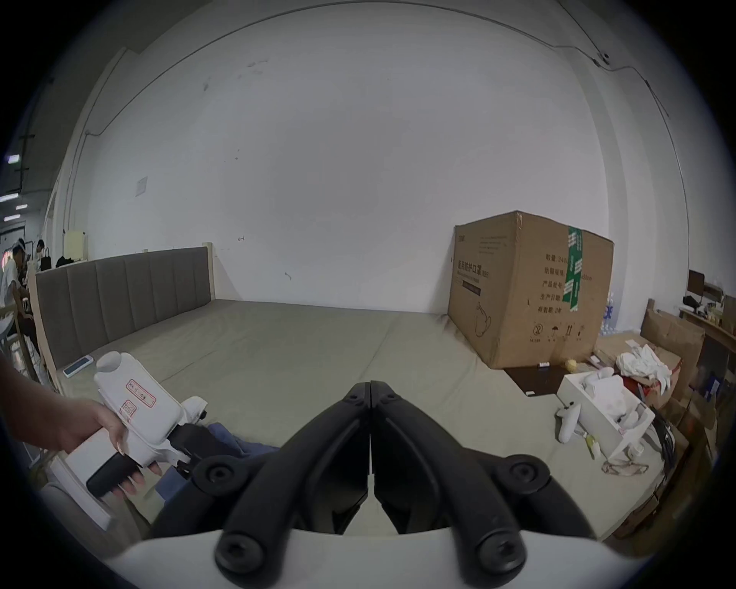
### Is point (379, 223) in excess of 50 cm from the lens? Yes or no?
yes

### Which one is closer to the lens, point (263, 285) or point (401, 153), in this image?
Point (401, 153) is closer to the camera.

### depth of point (285, 273)
It's 120.6 cm away.

### Tell me the distance between point (263, 285) and point (401, 153).
110.3 cm or so.

### Please compare point (220, 348) and point (504, 425) and say which is nearer to the camera.
Point (504, 425) is closest.

